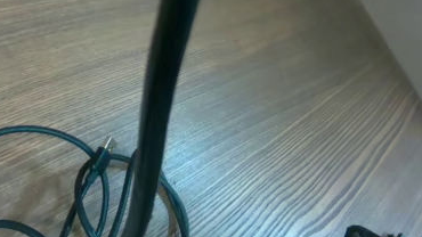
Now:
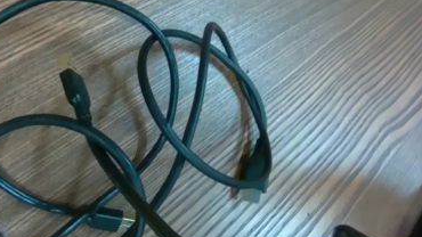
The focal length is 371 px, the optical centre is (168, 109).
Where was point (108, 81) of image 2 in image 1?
[56, 190]
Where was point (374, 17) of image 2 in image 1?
[288, 137]
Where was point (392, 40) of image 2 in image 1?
[307, 155]
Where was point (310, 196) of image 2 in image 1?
out of view
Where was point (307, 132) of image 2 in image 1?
[229, 234]
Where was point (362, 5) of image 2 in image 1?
[276, 127]
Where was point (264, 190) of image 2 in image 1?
out of view
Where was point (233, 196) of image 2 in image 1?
out of view
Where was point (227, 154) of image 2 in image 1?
out of view
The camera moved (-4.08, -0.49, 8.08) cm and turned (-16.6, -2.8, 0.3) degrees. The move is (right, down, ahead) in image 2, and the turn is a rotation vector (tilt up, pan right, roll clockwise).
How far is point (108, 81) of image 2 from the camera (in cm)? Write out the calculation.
Same point in image 1: (56, 190)
Lens distortion: small
With the camera's turn undone = (56, 190) rotated by (16.6, 2.8, -0.3) degrees = (78, 81)
Shift in x = 78 - 108 = -30 px
Pixels from centre = 78 - 168 = -90 px
Depth = (focal length * move right - pixels from centre * move ahead) / shift = (371 * (-4.08) - (-90) * 8.08) / (-30) = (-1513.68 - (-727.2)) / (-30) = -786.48 / (-30) = 26.2 cm
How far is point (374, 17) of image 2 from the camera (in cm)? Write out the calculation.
Same point in image 1: (288, 137)
Lens distortion: small
With the camera's turn undone = (288, 137) rotated by (16.6, 2.8, -0.3) degrees = (311, 27)
Shift in x = 311 - 374 = -63 px
Pixels from centre = 311 - 168 = 143 px
Depth = (focal length * move right - pixels from centre * move ahead) / shift = (371 * (-4.08) - 143 * 8.08) / (-63) = (-1513.68 - 1155.44) / (-63) = -2669.12 / (-63) = 42.4 cm
